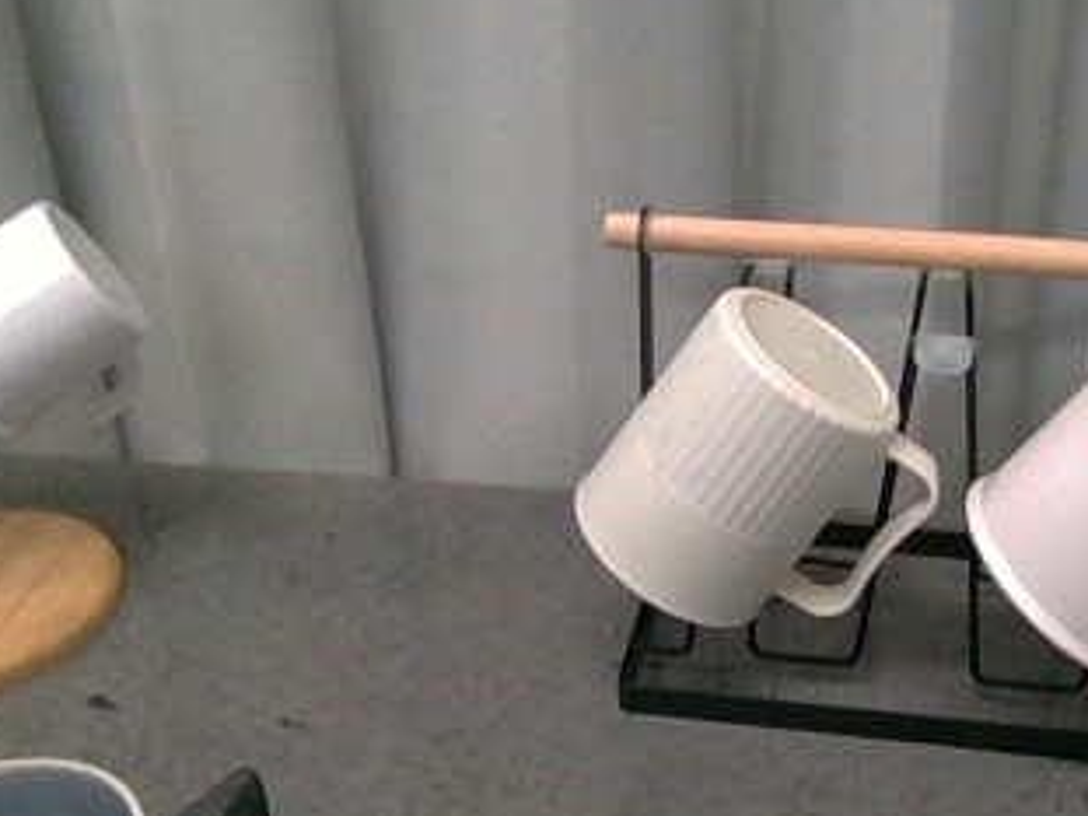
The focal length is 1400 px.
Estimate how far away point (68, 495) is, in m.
0.68
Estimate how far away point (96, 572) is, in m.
0.61
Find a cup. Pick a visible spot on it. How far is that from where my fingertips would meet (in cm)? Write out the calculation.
Where the fingertips would meet: at (814, 806), depth ≈ 10.0 cm
Cup: at (767, 415), depth ≈ 45.3 cm
Forward = object depth - fingertip depth = 45.3 - 10.0 = 35.3 cm
Right of the fingertips ≈ 1.2 cm
Down from the fingertips ≈ -4.8 cm
Total distance = √(forward² + right² + down²) = √(35.3² + 1.2² + (-4.8)²) = 35.6 cm
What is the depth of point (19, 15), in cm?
61.8
